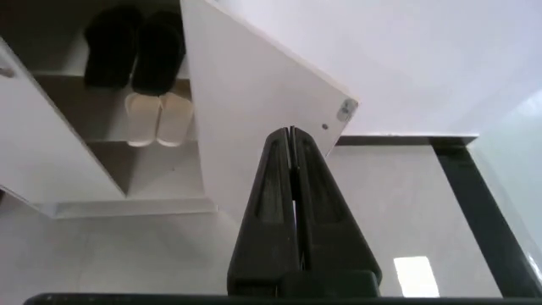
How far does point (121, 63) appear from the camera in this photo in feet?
1.905

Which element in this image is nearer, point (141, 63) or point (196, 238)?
point (141, 63)

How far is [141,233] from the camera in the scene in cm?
98.2

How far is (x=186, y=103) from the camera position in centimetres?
81.2

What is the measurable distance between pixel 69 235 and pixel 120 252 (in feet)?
0.623

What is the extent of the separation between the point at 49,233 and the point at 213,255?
57.3 centimetres

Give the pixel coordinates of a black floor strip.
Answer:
(474, 211)

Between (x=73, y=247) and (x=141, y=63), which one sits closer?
(x=141, y=63)

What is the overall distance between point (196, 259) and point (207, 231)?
0.100 m

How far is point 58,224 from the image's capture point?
96.4 centimetres

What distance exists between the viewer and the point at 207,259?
3.181ft

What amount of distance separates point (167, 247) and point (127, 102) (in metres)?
0.516

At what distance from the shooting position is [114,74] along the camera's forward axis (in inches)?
22.49

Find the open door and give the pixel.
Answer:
(253, 93)

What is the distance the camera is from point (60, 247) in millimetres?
933

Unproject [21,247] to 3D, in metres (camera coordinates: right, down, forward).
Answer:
(-0.834, 0.324, 0.922)

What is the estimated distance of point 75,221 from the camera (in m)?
0.975

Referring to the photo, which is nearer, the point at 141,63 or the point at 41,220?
the point at 141,63

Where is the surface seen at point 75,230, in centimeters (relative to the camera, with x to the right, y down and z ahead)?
(-68.1, 27.6, 96.3)
